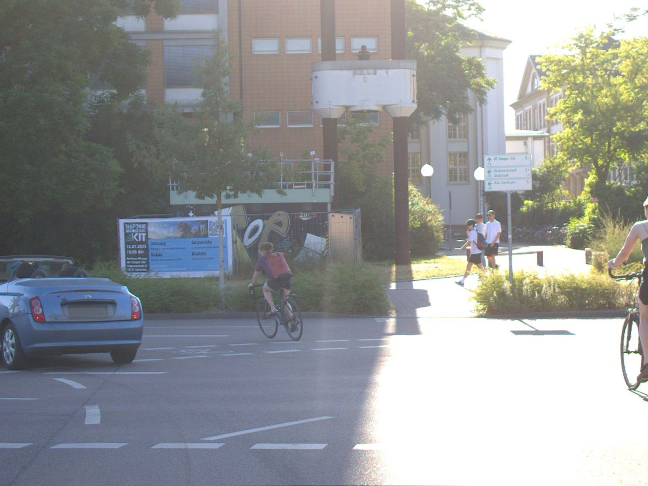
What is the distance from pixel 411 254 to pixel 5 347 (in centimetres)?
3059

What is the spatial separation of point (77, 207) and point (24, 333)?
3482cm

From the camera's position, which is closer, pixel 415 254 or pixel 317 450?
pixel 317 450

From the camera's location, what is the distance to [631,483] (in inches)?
310

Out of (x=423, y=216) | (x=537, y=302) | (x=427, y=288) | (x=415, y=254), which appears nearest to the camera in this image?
(x=537, y=302)

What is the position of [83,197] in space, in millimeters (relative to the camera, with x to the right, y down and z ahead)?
(-7354, -1379, 42508)

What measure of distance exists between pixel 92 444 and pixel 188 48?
59.9 metres

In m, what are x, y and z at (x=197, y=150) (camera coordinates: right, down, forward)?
(-2.85, -2.07, 31.40)

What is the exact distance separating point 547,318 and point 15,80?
2204 cm

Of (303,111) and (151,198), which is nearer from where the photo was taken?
(151,198)

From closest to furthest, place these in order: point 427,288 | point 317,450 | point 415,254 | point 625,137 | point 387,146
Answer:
1. point 317,450
2. point 427,288
3. point 415,254
4. point 387,146
5. point 625,137

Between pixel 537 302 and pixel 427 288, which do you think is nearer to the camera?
pixel 537 302

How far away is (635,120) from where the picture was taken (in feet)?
212

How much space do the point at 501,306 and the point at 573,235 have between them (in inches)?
1669

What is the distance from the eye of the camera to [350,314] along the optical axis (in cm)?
2944

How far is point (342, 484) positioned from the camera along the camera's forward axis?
7.94 metres

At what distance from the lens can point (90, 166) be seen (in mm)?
42578

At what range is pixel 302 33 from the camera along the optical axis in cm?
6852

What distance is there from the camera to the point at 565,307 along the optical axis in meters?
28.7

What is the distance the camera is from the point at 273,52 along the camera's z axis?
2697 inches

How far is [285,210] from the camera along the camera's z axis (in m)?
41.2

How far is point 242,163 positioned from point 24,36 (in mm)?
23312

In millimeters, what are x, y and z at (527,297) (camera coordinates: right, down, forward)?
(4241, 1120, 28944)
